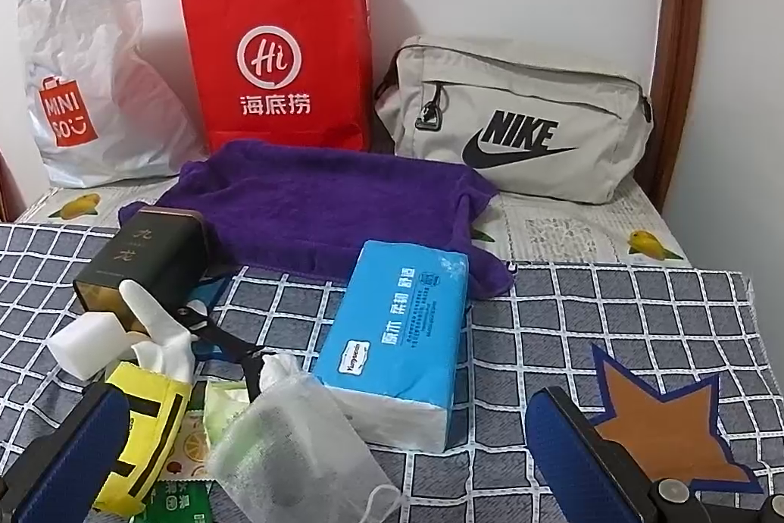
Input: How much is the width of the blue tissue pack?
(A) 0.144 m (B) 0.086 m (C) 0.030 m (D) 0.051 m
Output: (B)
Input: What's the range from the camera to the purple fleece towel seen at column 282, row 208?
(A) 0.540 m (B) 0.342 m
Output: (A)
Input: Determine the distance from the blue tissue pack seen at column 387, row 358 to the purple fleece towel seen at column 282, row 208.
(A) 0.942 m (B) 0.528 m (C) 0.296 m
Output: (C)
Input: What depth would a depth sensor at the camera report for the blue tissue pack?
(A) 0.284 m (B) 0.180 m
Output: (A)
